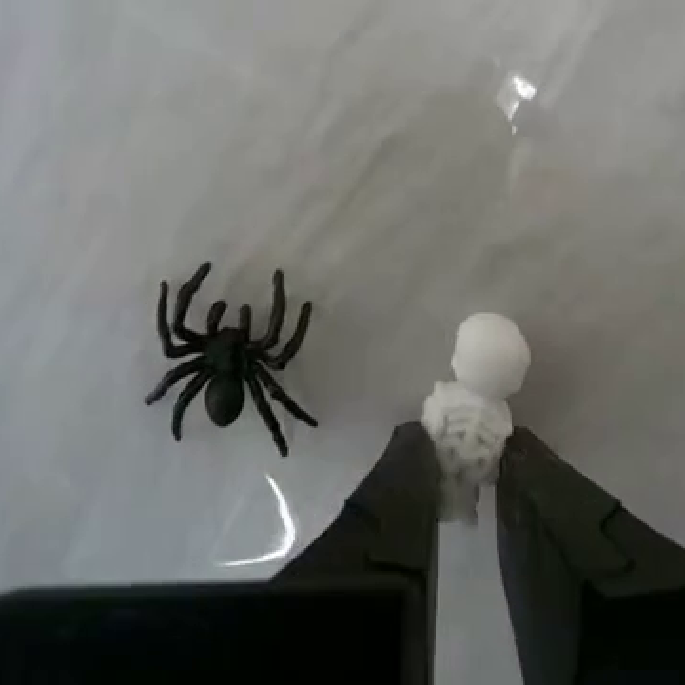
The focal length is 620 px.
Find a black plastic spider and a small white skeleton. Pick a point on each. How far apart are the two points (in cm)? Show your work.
Black plastic spider: at (234, 358), depth ≈ 10.0 cm
Small white skeleton: at (467, 411), depth ≈ 9.6 cm
Gap across the image ≈ 3.8 cm
Depth gap = 10.0 - 9.6 = 0.4 cm
Straight-line distance = sqrt(gap across the image^2 + depth gap^2) = sqrt(3.8^2 + 0.4^2) = 3.8 cm
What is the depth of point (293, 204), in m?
0.097
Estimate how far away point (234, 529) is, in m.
0.113
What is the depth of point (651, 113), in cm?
9.5
